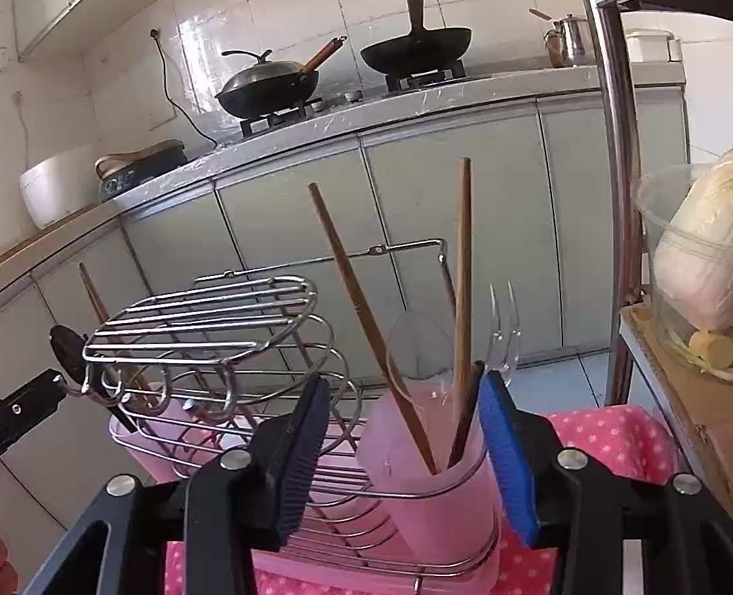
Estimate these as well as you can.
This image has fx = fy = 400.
the metal shelf post distance from viewpoint	316 mm.
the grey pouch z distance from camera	Can't see any grey pouch.
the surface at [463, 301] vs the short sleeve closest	Can't see any short sleeve.
